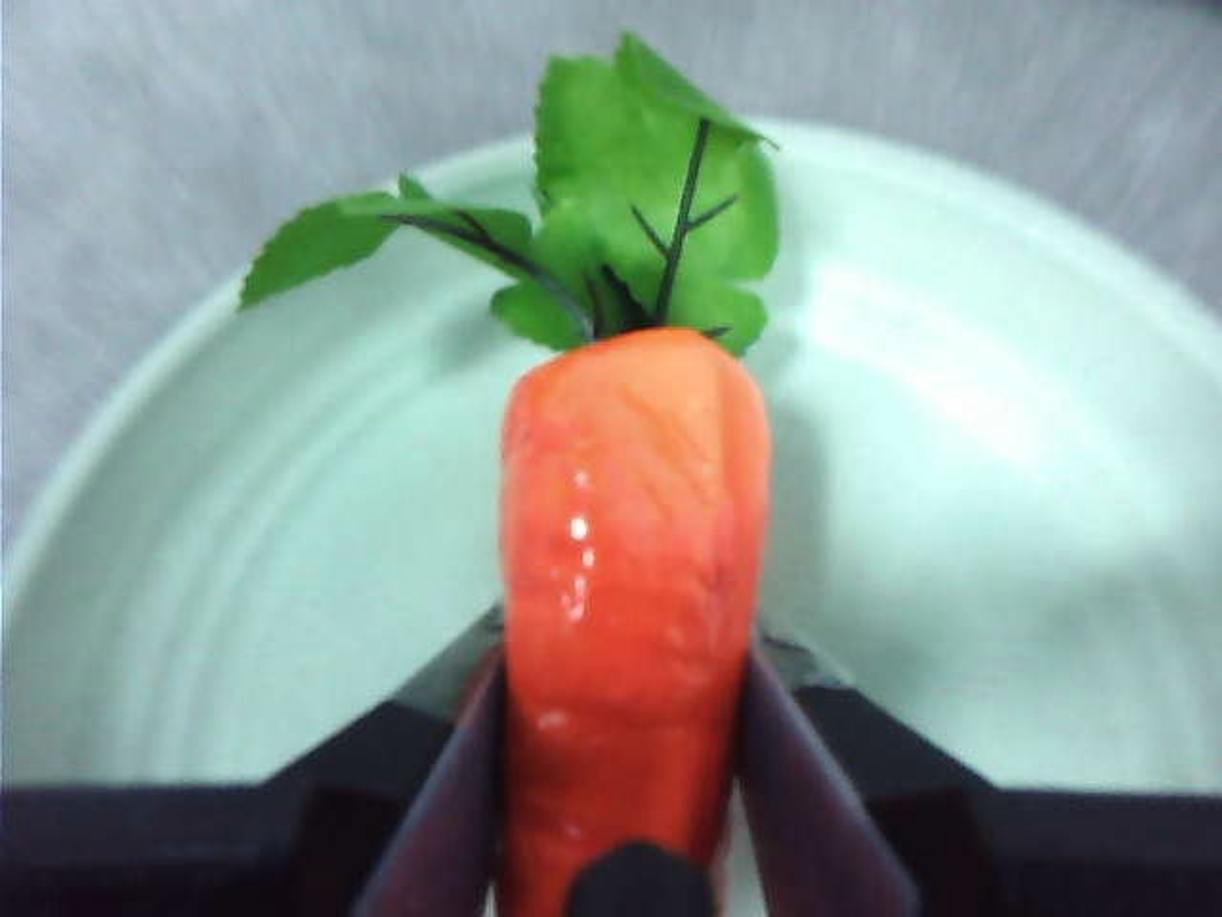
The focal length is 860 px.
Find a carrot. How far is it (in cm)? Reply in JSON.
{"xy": [634, 444], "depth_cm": 10.8}
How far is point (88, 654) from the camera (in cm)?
14.6
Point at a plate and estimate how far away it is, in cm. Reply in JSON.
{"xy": [260, 539], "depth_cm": 16.1}
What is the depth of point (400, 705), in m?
0.095
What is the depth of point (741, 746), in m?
0.114
